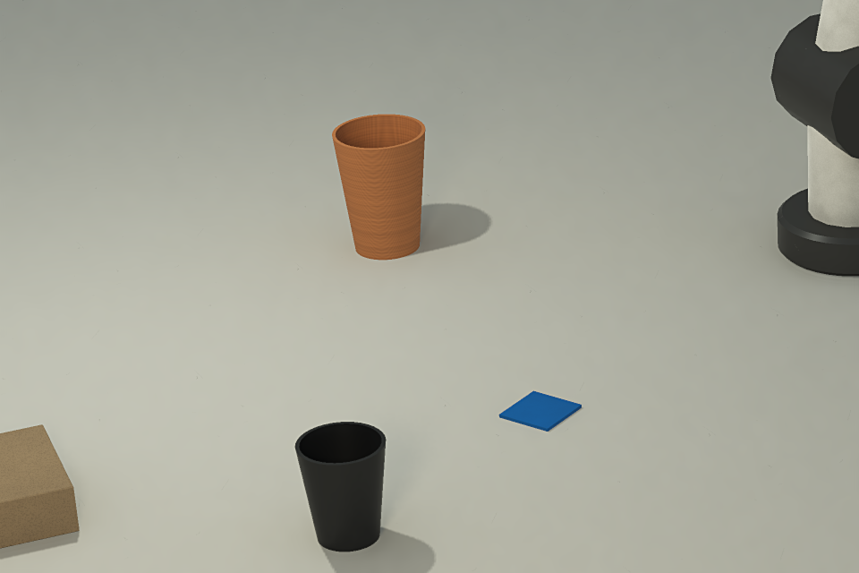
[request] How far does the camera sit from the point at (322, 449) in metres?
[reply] 2.06
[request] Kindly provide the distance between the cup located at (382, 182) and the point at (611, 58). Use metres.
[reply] 0.53
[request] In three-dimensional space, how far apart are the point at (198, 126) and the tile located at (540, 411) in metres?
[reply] 0.72
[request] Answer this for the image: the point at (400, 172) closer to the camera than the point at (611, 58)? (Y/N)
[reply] Y
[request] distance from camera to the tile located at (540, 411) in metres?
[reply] 2.21
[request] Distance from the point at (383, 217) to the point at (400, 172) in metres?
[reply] 0.04
